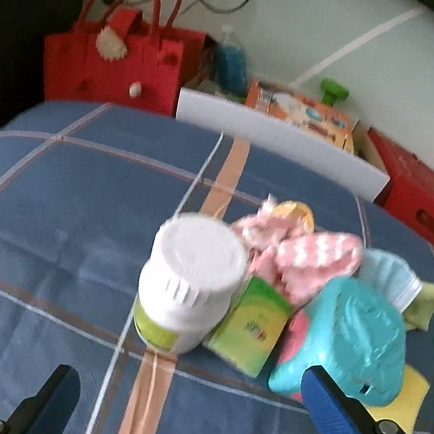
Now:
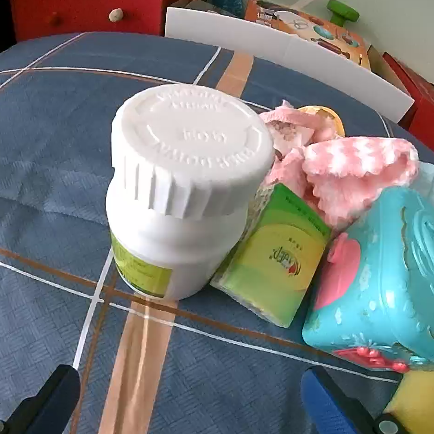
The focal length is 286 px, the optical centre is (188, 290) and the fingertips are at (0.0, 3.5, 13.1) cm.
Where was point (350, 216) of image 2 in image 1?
[307, 296]
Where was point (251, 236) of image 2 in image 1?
[233, 311]
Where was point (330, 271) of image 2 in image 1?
[289, 337]
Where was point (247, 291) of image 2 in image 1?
[228, 350]
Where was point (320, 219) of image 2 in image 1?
[285, 300]
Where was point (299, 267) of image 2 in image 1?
[266, 335]
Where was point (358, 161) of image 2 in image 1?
[315, 257]
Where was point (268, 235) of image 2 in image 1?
[244, 312]
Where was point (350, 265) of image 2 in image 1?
[302, 333]
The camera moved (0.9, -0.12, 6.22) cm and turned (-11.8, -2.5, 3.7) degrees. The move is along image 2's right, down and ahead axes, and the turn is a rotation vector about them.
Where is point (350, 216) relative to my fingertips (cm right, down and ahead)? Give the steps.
Same point in image 1: (307, 296)
Lens distortion: too large to triangulate
Depth by eye ≈ 14.3 cm
Right of the camera ≈ 9.4 cm
Down from the camera ≈ -4.3 cm
Offset = (right, down, depth) - fingertips = (9.4, -4.3, 14.3) - (0.0, 3.5, 13.1) = (9.4, -7.8, 1.2) cm
Between the fingers? no
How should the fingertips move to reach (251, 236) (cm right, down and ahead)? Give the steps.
Same point in image 1: (233, 311)
Lens distortion: too large to triangulate
Depth by eye ≈ 13.9 cm
Right of the camera ≈ 3.2 cm
Down from the camera ≈ -2.7 cm
Offset = (right, down, depth) - fingertips = (3.2, -2.7, 13.9) - (0.0, 3.5, 13.1) = (3.2, -6.2, 0.8) cm
Between the fingers? no
